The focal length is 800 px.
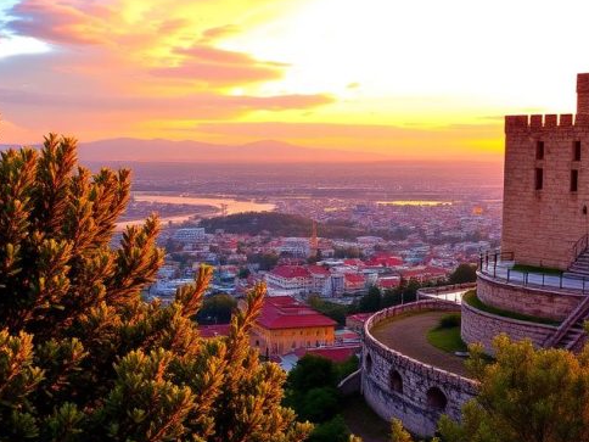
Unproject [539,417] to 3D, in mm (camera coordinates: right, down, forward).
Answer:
(3517, 2814, 11151)

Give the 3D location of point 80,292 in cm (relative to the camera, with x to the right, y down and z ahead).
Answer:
(-255, 87, 985)

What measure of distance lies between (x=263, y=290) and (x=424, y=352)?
1972cm

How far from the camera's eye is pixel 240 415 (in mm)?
9951

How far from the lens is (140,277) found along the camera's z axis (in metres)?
10.5

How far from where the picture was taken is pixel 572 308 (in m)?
25.3

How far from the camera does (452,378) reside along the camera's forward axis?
80.7ft

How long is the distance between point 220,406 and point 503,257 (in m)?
23.0

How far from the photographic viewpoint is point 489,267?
30018 mm

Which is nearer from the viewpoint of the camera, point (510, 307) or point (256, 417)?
point (256, 417)

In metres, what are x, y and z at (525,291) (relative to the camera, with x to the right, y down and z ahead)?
(7.87, 2.41, 26.67)

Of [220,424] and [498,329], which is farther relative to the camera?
[498,329]

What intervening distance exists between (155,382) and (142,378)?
0.80 ft

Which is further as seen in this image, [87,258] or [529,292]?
[529,292]

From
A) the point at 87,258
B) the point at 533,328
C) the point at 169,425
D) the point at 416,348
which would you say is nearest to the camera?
the point at 169,425

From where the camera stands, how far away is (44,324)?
382 inches

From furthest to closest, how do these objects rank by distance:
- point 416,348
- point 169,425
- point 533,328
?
point 416,348 > point 533,328 > point 169,425

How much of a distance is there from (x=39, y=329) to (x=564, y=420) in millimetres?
7198

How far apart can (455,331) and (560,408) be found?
835 inches

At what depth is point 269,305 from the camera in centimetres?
7629

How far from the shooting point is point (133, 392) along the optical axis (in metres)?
8.26

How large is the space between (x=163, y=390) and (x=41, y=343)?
1916 mm

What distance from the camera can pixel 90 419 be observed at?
28.1ft
